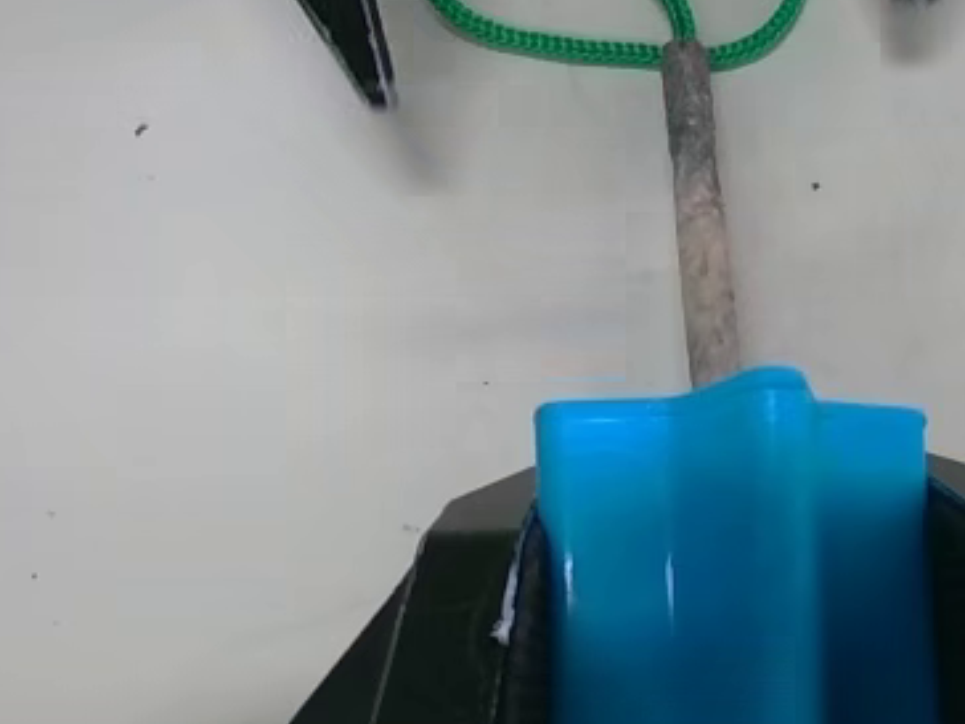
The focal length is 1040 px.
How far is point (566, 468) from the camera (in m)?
0.082
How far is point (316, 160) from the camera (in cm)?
11.5
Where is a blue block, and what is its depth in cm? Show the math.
Pixel: (735, 529)
Endpoints: (553, 583), (924, 566)
Apparent span = sqrt((924 - 553)^2 + (583 - 566)^2) = 371 px
Real span: about 2.9 cm
Depth = focal length * real span / apparent span = 1040 * 2.9 / 371 = 8.1 cm
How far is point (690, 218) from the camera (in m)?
0.109
